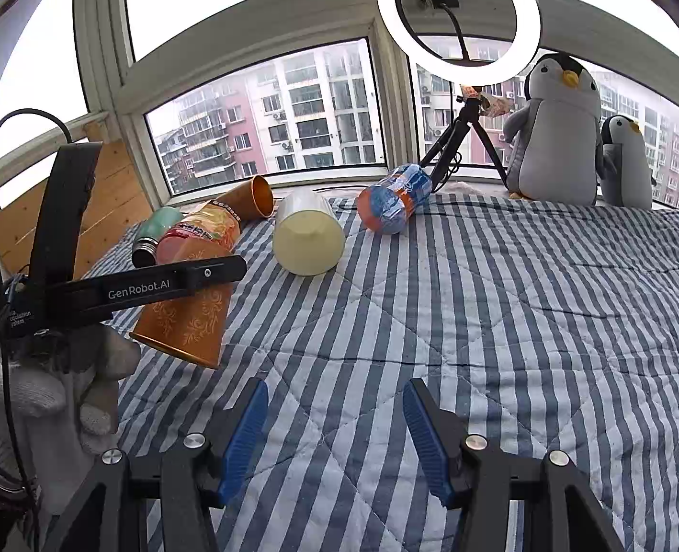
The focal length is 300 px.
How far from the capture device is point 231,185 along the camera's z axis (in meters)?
0.70

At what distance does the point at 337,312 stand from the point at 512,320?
15.2cm

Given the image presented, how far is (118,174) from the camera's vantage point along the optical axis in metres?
0.59

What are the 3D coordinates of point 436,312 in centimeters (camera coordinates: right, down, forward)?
(8.2, 2.9, 23.8)

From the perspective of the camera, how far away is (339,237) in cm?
29.5

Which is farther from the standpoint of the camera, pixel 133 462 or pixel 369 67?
pixel 369 67

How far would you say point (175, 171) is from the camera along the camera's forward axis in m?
0.72

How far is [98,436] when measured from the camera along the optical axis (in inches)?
4.58

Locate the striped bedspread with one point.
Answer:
(477,339)

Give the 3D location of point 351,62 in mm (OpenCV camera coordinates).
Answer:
(26, -430, 481)

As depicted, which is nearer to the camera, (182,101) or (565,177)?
(565,177)

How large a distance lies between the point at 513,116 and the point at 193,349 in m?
0.56

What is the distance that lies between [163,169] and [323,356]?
31.60 inches

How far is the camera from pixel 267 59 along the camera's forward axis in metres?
0.49

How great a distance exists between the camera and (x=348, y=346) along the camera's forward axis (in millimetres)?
222

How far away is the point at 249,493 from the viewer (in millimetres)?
133

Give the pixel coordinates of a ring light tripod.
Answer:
(458, 138)

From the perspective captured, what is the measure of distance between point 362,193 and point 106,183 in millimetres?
671

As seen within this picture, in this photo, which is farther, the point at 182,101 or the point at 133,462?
the point at 182,101
